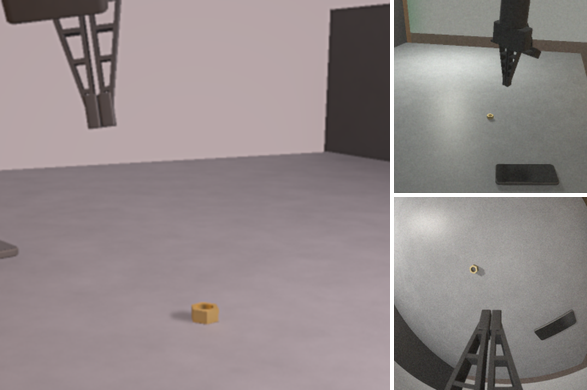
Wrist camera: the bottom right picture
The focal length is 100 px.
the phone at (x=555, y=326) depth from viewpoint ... 9.5 in
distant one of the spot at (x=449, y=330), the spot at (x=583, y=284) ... the spot at (x=449, y=330)
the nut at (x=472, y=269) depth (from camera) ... 9.1 in
